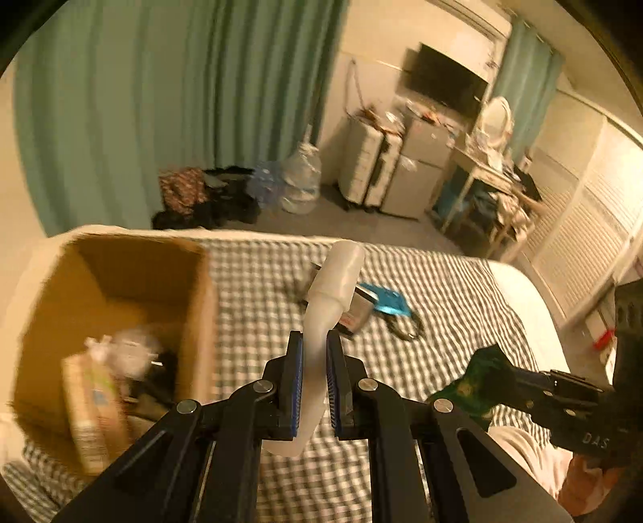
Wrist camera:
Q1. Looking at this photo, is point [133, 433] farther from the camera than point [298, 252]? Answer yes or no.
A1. No.

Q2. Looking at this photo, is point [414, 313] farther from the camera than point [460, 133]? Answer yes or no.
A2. No.

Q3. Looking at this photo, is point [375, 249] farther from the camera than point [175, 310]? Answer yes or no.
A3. Yes.

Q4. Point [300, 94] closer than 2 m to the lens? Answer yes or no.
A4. Yes.

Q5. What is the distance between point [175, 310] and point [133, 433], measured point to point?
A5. 0.212 m.

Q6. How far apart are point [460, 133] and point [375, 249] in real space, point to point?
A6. 1.902 m.

